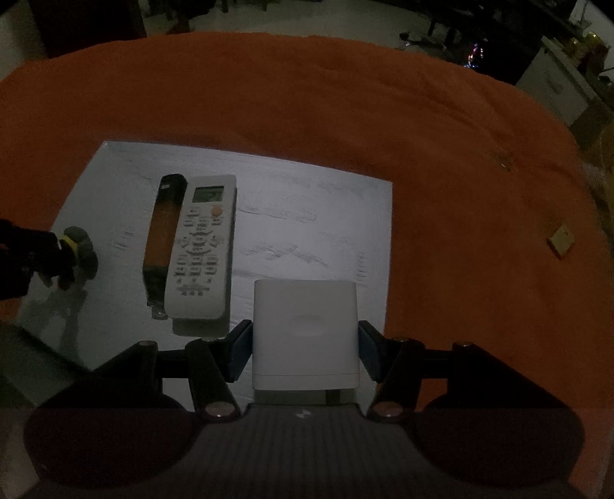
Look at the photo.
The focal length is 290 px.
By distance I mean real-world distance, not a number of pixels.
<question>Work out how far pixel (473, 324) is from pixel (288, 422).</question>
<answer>about 266 millimetres</answer>
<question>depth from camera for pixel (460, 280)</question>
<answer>about 270 millimetres</answer>
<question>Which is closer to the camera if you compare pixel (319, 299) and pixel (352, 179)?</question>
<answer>pixel (319, 299)</answer>
